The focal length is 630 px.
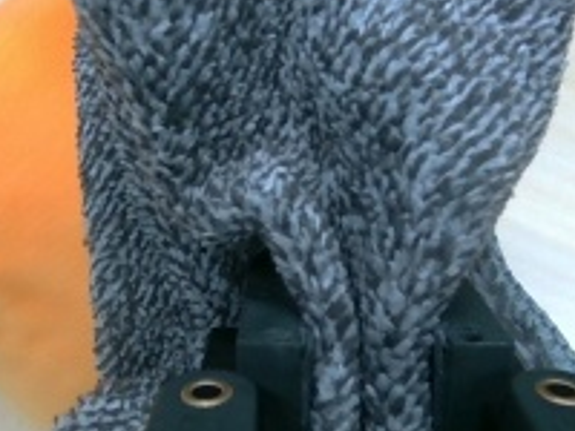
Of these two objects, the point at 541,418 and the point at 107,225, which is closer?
the point at 541,418

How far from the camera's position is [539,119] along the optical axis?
7.8 cm

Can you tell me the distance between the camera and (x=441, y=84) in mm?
75

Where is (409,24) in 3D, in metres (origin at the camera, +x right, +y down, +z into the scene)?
(0.015, -0.023, 0.077)

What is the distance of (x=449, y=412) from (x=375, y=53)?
45 mm

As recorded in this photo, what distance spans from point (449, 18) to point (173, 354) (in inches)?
2.35

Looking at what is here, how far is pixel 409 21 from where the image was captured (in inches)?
3.02

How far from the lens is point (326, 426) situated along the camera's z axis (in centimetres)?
7.5

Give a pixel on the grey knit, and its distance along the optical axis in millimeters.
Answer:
[332,124], 79 millimeters

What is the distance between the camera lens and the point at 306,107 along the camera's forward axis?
0.081 meters

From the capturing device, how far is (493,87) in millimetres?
76

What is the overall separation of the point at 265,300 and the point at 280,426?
0.65 inches

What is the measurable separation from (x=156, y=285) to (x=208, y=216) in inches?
0.62

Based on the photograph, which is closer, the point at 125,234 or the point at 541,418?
the point at 541,418

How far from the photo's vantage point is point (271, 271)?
0.289 ft

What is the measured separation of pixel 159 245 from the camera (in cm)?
8.9

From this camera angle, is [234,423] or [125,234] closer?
[234,423]

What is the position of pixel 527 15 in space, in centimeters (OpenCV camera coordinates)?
(3.0, -2.5, 7.9)
